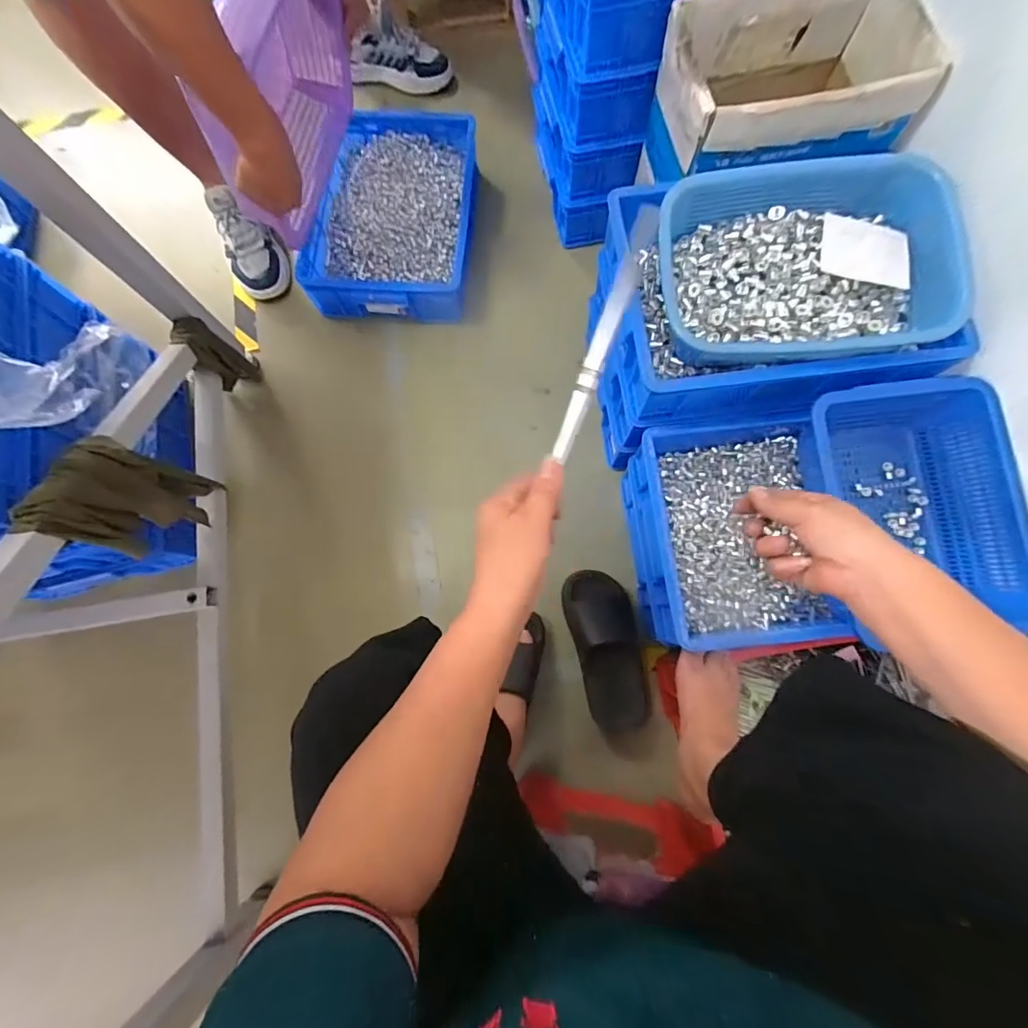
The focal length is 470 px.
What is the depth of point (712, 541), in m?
0.624
